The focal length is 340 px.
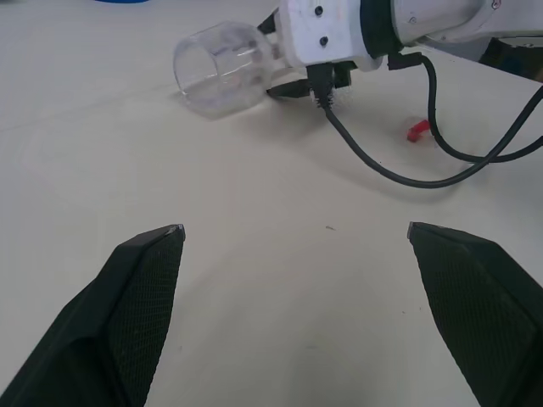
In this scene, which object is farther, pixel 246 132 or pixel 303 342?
pixel 246 132

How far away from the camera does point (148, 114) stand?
289 mm

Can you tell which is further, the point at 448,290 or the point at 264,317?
the point at 264,317

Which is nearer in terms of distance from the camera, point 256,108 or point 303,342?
point 303,342

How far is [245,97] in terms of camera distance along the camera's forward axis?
312 mm

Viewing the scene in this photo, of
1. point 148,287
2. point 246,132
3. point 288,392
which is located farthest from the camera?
point 246,132

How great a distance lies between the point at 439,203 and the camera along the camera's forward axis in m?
0.247

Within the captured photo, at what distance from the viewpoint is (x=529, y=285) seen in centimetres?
6.4

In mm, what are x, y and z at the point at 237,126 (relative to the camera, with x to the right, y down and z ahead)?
(-30, -69, 293)

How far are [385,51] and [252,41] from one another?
0.113 meters

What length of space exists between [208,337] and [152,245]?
83 mm

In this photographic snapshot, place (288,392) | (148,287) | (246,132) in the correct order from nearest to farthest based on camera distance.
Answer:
(148,287), (288,392), (246,132)

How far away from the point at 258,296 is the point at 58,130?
0.671ft

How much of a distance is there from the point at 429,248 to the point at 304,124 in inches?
9.25

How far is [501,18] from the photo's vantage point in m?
0.193

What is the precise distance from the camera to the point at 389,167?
0.897 feet

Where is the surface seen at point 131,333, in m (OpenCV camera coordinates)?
(-0.028, 0.025, 0.065)

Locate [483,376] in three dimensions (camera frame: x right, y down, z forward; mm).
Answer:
(43, 35, 69)

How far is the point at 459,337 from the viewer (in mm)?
77

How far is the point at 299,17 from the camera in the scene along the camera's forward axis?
218mm

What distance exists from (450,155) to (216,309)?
0.252 m

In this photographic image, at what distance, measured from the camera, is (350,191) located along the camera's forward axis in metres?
0.245
